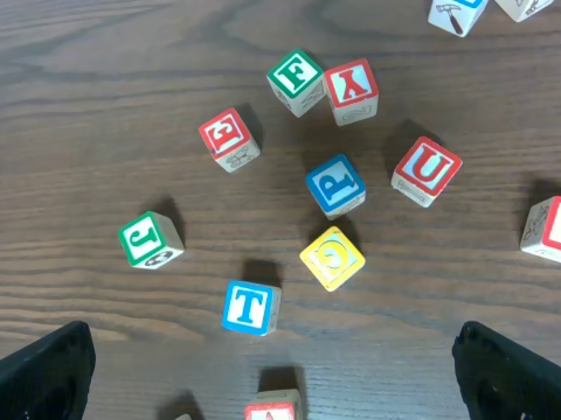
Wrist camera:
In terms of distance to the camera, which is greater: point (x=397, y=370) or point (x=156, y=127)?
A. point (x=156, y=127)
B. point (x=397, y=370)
A
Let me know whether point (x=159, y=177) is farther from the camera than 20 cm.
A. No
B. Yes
B
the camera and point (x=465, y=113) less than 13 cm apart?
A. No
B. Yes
A
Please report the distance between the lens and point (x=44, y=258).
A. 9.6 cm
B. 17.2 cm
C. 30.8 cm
C
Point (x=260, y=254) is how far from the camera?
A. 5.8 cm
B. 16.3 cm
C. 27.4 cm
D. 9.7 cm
C
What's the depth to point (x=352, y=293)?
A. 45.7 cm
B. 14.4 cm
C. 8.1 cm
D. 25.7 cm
D
